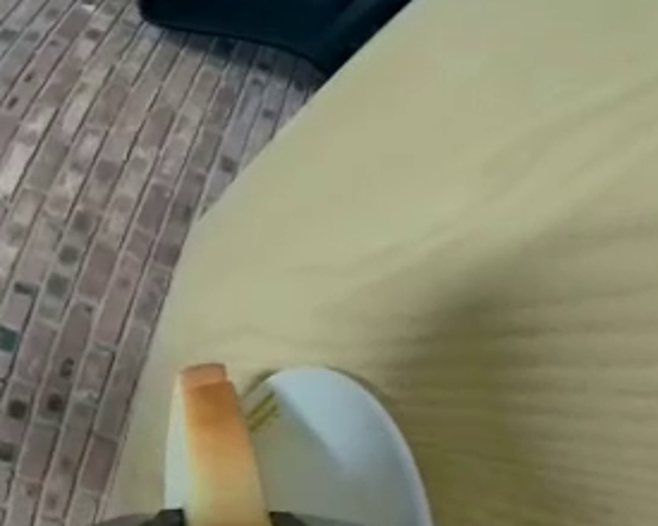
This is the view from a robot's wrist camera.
The depth offset of the point at (99, 22) relative to the point at (522, 328) is 0.63 meters.
The depth offset of the point at (407, 340) relative to the point at (532, 374) is 0.04 meters.
The depth offset of the point at (285, 27) relative to the point at (29, 89) is 0.23 meters.
The range from the camera to the point at (211, 505) is 0.08 meters.
Measured point to point, the point at (99, 22) and the point at (211, 505) are 1.07 meters apart.
The point at (522, 328) lies at a distance from the point at (29, 89) of about 0.93 meters.
